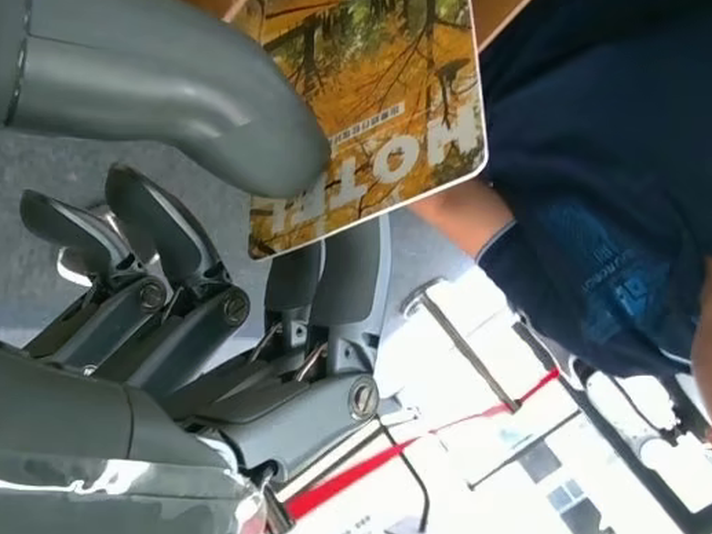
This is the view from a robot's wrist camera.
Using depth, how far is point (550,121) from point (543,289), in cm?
19.5 cm
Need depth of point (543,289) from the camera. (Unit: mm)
719 mm
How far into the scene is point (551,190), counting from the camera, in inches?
27.4 in
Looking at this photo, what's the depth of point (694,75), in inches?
23.0 in
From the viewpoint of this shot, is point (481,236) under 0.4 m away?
no
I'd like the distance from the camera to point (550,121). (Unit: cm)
68.0 cm
